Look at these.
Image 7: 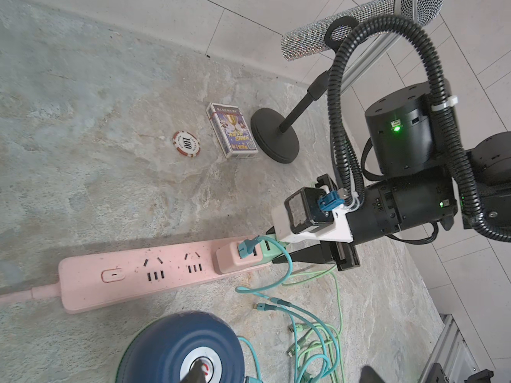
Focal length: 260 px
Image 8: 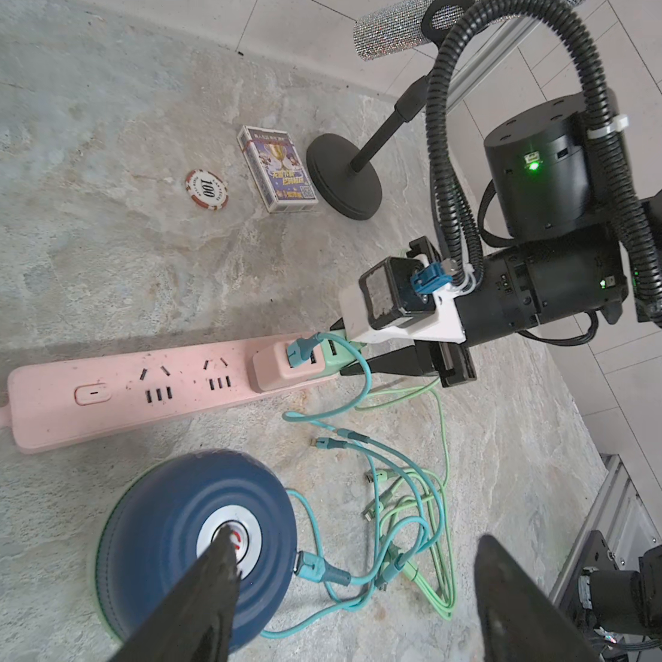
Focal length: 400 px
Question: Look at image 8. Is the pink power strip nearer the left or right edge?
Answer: Left

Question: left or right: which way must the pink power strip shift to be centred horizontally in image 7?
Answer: Right

